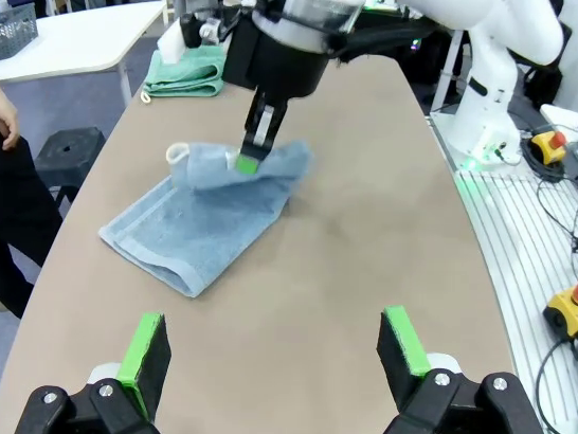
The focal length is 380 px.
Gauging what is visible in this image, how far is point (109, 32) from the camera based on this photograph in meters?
1.04

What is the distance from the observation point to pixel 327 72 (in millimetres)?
828

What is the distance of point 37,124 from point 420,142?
242.5 cm

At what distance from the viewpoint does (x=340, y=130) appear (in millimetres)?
670

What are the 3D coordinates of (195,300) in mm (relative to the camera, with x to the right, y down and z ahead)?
(-107, 96, 427)

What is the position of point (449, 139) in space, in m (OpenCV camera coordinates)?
(0.399, -0.192, 0.887)

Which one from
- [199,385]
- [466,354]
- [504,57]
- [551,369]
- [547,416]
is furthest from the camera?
[504,57]

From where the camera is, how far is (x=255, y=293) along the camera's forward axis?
43.8cm

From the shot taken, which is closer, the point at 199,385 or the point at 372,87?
the point at 199,385

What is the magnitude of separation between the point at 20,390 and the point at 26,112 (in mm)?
2602

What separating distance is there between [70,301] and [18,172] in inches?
19.69

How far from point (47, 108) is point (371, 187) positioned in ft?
8.35

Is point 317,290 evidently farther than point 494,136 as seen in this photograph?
No

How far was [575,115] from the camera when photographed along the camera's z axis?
103.2 centimetres

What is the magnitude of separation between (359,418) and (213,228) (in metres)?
0.30

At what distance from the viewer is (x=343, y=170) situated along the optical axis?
59.4cm

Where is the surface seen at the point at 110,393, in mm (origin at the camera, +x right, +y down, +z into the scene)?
(-45, 45, 83)

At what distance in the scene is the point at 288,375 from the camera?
374 mm

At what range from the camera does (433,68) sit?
2150mm

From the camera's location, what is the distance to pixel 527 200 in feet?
2.59

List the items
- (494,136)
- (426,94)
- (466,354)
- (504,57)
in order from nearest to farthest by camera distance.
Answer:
(466,354), (504,57), (494,136), (426,94)

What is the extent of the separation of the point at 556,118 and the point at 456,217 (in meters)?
0.83

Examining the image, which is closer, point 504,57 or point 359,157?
point 359,157
